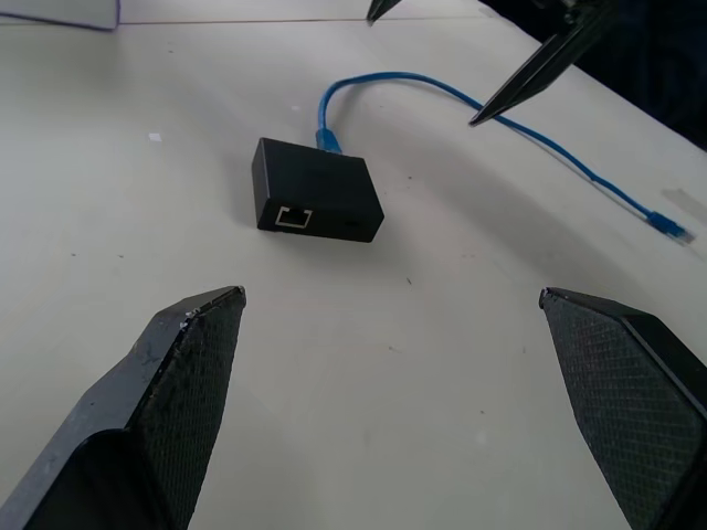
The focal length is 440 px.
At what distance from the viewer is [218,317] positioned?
8.4 cm

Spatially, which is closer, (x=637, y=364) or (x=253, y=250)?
(x=637, y=364)

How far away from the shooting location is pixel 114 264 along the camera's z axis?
15.3 centimetres

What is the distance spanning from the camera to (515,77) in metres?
0.210

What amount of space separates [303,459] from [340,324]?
0.061 meters

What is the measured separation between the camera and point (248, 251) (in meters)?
0.184

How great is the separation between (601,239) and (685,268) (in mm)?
81

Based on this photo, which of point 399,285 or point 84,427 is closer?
point 84,427

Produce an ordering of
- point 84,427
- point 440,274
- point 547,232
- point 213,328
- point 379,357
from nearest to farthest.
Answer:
1. point 84,427
2. point 213,328
3. point 379,357
4. point 440,274
5. point 547,232

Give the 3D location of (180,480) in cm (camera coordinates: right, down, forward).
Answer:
(-2.7, 3.4, 6.7)

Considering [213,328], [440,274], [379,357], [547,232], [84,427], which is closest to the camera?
[84,427]

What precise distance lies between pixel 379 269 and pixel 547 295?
0.110 m

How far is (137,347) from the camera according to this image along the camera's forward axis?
68mm

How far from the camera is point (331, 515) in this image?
11.8 cm

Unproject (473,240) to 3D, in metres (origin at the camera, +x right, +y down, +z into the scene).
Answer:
(0.069, -0.015, 0.250)

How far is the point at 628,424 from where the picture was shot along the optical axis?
71 millimetres

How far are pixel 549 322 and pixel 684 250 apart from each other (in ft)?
1.084

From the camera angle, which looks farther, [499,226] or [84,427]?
[499,226]

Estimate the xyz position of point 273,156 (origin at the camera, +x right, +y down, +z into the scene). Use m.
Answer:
(-0.037, -0.051, 0.201)

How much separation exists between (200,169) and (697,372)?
0.200 metres

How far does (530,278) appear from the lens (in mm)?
243

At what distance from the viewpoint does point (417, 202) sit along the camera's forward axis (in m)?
0.253

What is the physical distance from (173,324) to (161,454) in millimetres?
21
